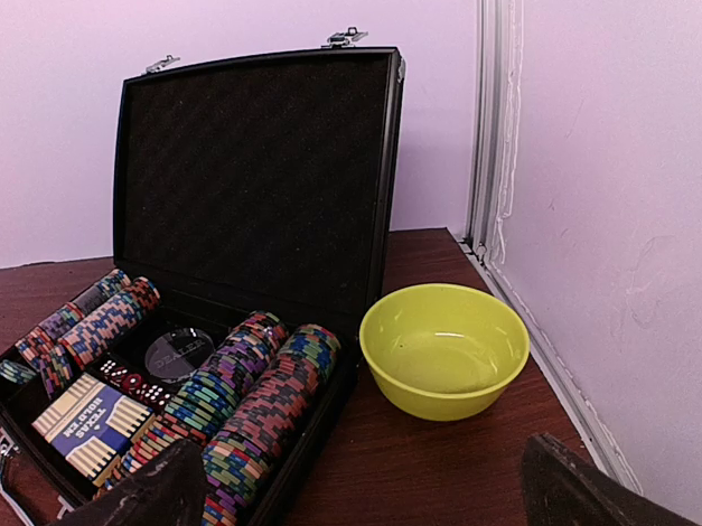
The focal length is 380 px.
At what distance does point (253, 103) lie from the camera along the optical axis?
0.283m

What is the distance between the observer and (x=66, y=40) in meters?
0.334

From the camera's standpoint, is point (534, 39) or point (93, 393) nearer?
point (93, 393)

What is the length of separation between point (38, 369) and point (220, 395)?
0.180m

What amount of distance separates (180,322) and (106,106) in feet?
0.996

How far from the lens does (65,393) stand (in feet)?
0.729

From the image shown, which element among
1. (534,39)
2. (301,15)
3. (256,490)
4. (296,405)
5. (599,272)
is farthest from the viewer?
(301,15)

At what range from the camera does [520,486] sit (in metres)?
0.187

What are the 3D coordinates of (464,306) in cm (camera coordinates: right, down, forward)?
(8.6, 3.3, 28.1)

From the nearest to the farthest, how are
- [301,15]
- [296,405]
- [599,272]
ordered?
[296,405] → [599,272] → [301,15]

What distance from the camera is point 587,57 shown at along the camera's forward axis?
247 millimetres

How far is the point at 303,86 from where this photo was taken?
264 mm

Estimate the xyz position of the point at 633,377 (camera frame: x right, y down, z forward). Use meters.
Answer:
(0.210, 0.086, 0.220)

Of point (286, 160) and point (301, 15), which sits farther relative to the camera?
point (301, 15)

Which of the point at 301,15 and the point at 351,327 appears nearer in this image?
the point at 351,327

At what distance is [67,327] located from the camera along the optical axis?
0.275m

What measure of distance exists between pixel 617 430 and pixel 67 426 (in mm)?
405

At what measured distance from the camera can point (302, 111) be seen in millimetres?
269

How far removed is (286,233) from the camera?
293 mm

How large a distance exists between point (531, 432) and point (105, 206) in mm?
548

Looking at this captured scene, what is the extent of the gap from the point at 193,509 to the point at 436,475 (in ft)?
0.540

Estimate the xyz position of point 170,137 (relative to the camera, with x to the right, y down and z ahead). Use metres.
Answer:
(-0.171, -0.119, 0.320)

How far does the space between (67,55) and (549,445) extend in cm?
58.2
